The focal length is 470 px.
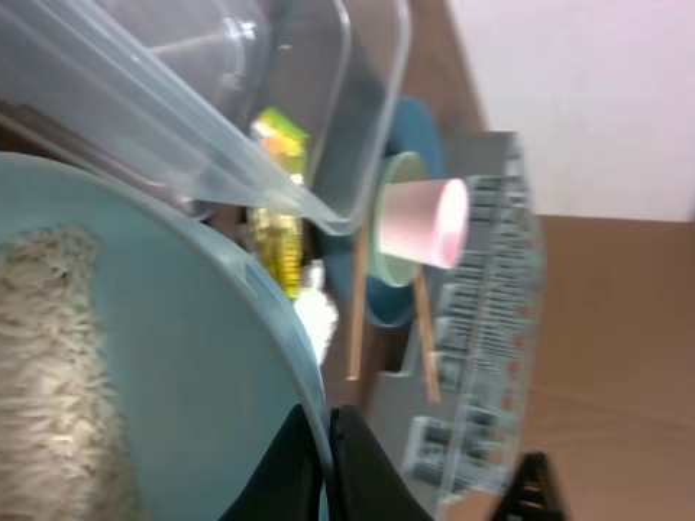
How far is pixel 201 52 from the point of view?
0.837ft

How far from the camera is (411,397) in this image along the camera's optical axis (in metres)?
0.511

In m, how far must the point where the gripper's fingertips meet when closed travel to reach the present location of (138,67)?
0.103

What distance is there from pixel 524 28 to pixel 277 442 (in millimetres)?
685

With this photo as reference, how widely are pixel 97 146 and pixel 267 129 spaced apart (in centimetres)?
10.7

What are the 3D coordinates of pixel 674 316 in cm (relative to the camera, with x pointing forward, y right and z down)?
(97.2, 65.1, 11.2)

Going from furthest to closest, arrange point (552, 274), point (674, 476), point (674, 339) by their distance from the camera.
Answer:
point (552, 274) → point (674, 339) → point (674, 476)

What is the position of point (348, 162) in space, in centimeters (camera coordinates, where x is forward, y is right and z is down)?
(23.6, 0.0, -4.9)

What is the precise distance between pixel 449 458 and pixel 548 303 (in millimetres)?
701

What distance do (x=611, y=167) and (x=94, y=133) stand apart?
0.922m

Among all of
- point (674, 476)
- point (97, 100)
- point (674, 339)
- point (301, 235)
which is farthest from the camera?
point (674, 339)

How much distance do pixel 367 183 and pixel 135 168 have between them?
0.113 metres

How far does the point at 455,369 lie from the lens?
50.5 centimetres

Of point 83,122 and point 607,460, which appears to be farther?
point 607,460

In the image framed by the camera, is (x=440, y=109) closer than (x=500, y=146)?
No

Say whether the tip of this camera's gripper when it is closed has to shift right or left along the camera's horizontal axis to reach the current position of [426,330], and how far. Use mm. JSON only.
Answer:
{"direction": "right", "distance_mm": 86}

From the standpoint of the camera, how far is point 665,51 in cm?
61.5

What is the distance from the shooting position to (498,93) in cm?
76.2

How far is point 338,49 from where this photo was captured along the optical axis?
0.264 m

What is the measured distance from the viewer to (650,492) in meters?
0.893

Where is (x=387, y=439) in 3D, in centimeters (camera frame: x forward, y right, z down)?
(50.6, 4.2, 19.2)

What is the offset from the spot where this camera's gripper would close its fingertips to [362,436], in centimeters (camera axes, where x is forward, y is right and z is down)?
(-1.6, 0.9, -0.4)

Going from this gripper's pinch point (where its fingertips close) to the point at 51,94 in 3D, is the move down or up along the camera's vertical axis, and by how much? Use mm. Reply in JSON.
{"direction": "up", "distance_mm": 97}

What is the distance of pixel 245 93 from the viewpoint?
0.908 ft

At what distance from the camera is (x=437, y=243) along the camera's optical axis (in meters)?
0.378

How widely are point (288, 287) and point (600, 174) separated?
815mm

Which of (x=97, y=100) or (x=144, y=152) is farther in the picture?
(x=144, y=152)
